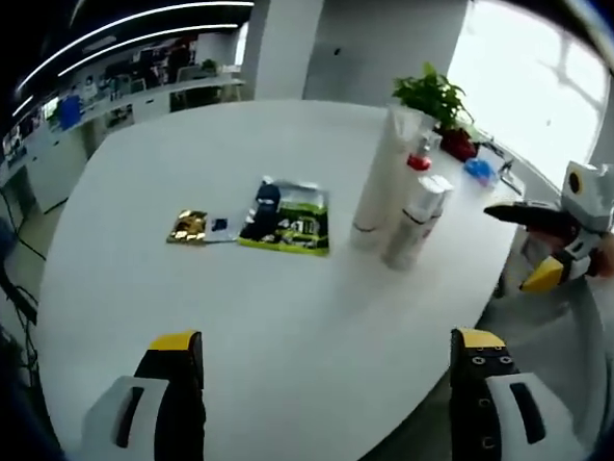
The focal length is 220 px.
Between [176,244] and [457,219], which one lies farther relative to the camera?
[457,219]

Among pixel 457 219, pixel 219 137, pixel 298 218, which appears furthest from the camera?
pixel 219 137

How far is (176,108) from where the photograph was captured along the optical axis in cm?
235.5

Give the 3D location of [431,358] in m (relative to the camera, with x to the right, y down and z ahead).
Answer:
(0.133, 0.137, 0.180)

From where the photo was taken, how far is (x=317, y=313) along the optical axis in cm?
21.3

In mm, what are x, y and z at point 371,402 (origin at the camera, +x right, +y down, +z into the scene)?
(56, 154, 147)

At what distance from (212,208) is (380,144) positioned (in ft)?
0.815

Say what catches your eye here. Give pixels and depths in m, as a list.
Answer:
- red collar (419, 160): 0.229 m
- small gold sachet (187, 226): 0.276 m
- tall white tube (377, 181): 0.222 m
- potted plant (434, 94): 0.725 m
- white round table (175, 327): 0.176 m
- green sachet (289, 218): 0.314 m

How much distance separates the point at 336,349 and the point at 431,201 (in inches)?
6.98

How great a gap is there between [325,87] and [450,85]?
2537 mm

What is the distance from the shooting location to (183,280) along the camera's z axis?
0.217m

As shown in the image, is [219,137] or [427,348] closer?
[427,348]

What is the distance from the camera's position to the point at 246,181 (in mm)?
373

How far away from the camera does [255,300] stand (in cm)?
21.5

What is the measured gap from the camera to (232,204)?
32.2 centimetres

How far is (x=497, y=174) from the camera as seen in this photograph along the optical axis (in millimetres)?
587

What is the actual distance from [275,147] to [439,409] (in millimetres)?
569

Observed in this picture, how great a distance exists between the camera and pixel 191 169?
0.391 meters
